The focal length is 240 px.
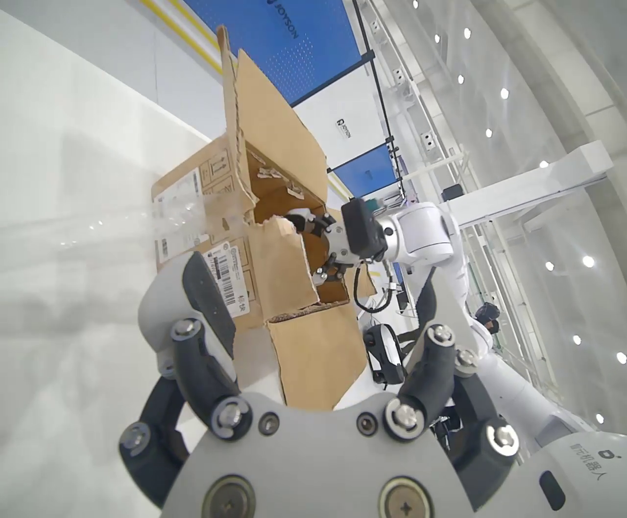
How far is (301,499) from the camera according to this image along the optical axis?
0.047 meters

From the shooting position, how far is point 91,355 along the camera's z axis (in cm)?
22.2

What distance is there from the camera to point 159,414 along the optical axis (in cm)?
7.3

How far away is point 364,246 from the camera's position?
0.892 feet

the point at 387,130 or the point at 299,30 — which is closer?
the point at 299,30

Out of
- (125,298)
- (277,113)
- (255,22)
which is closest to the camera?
(125,298)

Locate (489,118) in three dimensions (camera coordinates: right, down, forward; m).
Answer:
(3.946, -3.240, 5.144)

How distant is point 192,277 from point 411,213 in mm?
376

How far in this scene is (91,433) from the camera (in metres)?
0.201

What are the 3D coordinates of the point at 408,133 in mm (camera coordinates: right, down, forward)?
(2180, -3016, 5539)

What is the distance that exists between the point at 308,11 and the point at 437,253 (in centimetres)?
223.1

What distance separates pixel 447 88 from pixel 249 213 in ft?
25.047

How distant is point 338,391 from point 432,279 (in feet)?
0.864

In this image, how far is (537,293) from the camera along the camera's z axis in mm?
4939

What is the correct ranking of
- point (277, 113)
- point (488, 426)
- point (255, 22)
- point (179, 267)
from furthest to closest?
point (255, 22) → point (277, 113) → point (179, 267) → point (488, 426)

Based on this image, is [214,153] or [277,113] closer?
[214,153]

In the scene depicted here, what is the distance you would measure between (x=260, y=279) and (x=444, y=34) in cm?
807.7

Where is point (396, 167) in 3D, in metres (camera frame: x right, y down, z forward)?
(1.239, -1.454, 3.689)

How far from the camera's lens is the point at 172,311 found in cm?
8.1

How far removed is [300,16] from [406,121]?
4.724m

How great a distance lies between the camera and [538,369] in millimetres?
4949

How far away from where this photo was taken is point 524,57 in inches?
152.51

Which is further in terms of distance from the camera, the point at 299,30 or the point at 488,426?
the point at 299,30
